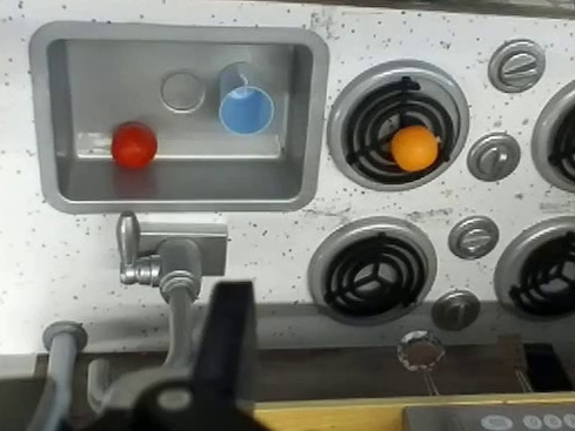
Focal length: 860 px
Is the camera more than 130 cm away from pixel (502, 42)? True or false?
false
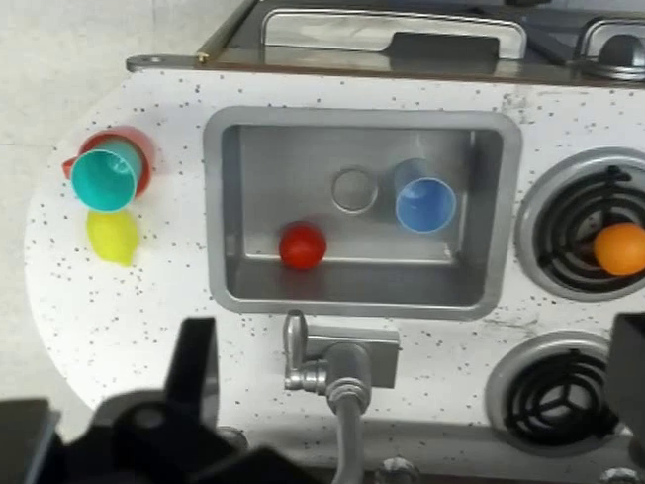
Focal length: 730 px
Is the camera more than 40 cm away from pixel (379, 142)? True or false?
true
